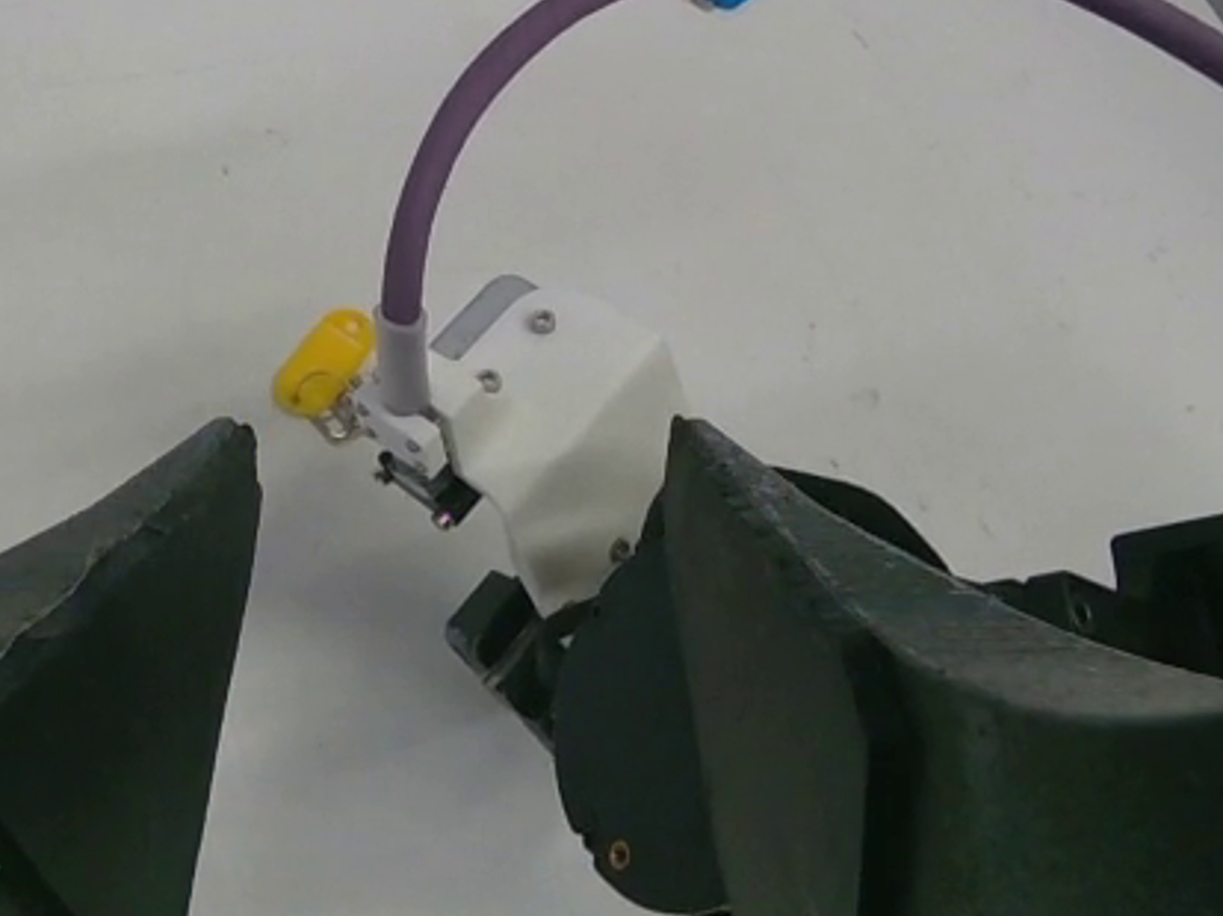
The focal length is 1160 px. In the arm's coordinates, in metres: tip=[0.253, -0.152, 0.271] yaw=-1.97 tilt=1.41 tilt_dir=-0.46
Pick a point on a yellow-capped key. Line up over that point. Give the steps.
Yellow-capped key: pixel (323, 367)
Where the gripper would land: (210, 741)
Offset right in the image: about 0.025 m
Offset up in the image: about 0.129 m
Image right, in the arm's axes = (cos(yaw), sin(yaw)) = (cos(-1.97), sin(-1.97)) = (-0.389, -0.921)
Image up, in the arm's axes = (-sin(yaw), cos(yaw)) = (0.921, -0.389)
Move = offset right * image right + offset up * image up = 0.025 * (-0.389, -0.921) + 0.129 * (0.921, -0.389) = (0.109, -0.073) m
Goal = tip + move = (0.253, -0.152) + (0.109, -0.073) = (0.362, -0.225) m
Length of the move = sqrt(0.109^2 + (-0.073)^2) = 0.131 m
Already lined up (within 0.02 m)? 0.131 >= 0.02, so no
